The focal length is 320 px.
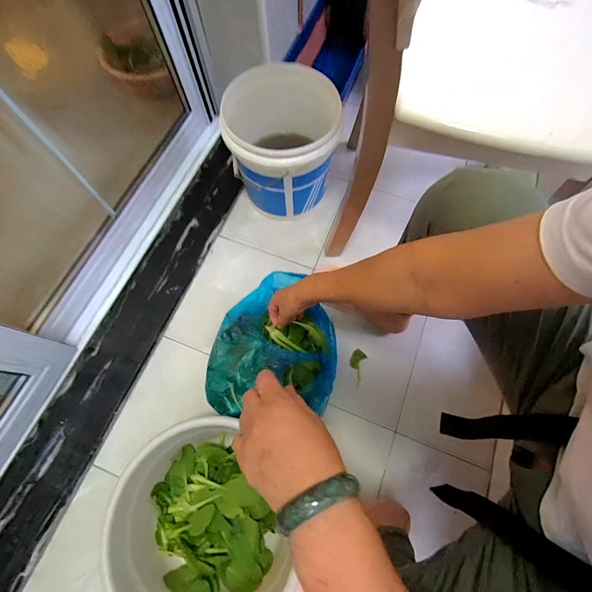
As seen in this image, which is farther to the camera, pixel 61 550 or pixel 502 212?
pixel 61 550

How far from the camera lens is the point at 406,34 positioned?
1.165 ft

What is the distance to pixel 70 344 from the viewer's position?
27.66 inches

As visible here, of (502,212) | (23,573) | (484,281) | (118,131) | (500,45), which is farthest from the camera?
(118,131)

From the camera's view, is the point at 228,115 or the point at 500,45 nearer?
the point at 500,45

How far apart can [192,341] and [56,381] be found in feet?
0.947

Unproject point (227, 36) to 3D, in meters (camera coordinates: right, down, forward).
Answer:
(-0.161, -0.604, 0.740)

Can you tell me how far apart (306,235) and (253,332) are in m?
0.330

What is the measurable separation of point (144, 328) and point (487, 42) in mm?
969

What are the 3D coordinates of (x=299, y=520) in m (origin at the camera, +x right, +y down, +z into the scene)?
(0.002, 0.149, 0.211)

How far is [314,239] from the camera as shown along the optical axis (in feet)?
2.710

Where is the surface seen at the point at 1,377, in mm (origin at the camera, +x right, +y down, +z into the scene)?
(-539, 150, 581)

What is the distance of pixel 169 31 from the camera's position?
69.1 cm

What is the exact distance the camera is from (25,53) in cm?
110.7

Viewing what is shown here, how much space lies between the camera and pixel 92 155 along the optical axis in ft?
3.021

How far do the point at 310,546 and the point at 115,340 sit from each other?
2.216ft

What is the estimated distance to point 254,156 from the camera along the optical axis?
0.626m

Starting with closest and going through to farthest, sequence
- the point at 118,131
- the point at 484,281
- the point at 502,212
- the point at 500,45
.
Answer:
the point at 484,281 < the point at 502,212 < the point at 500,45 < the point at 118,131

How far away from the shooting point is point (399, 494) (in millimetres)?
623

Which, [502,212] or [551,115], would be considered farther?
[551,115]

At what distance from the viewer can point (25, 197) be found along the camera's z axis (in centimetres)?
78.8

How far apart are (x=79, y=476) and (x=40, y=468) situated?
8.0 centimetres

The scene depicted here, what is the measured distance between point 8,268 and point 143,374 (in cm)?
44.0
